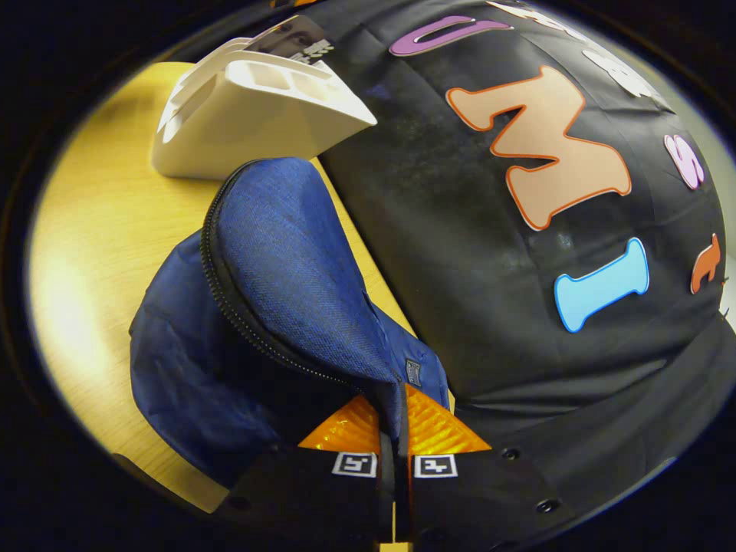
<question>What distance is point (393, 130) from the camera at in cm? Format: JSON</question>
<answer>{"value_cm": 43.4}</answer>
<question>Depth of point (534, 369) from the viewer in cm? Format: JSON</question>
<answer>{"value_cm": 46.7}</answer>
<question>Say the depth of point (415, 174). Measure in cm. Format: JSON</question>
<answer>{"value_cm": 44.9}</answer>
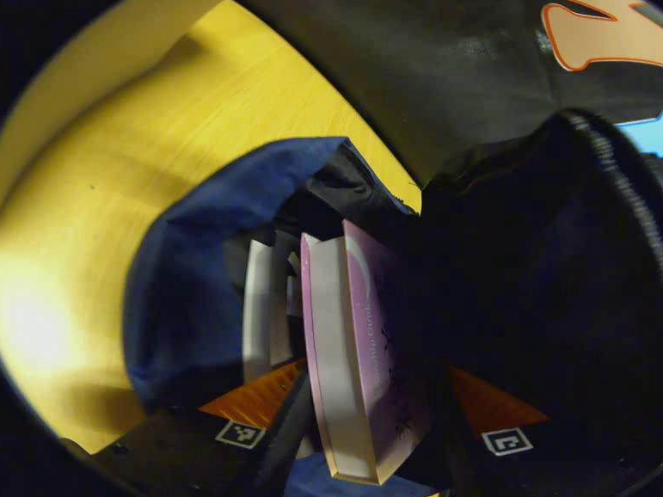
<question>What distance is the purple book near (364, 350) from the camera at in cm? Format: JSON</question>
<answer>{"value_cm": 10.3}</answer>
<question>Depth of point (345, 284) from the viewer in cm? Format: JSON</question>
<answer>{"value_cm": 11.1}</answer>
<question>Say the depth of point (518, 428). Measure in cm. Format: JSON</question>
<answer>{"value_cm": 5.2}</answer>
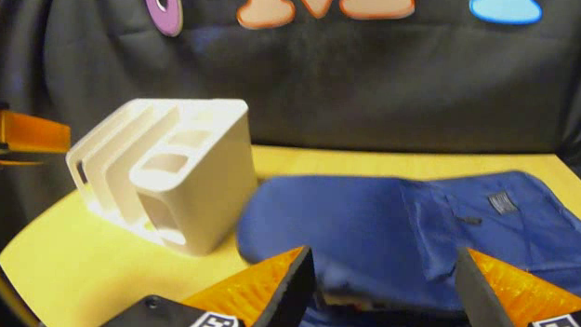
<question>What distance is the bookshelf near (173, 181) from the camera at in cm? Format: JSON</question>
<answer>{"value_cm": 32.0}</answer>
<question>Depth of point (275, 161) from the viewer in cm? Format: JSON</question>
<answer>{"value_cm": 67.0}</answer>
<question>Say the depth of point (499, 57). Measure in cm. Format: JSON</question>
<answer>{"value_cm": 45.6}</answer>
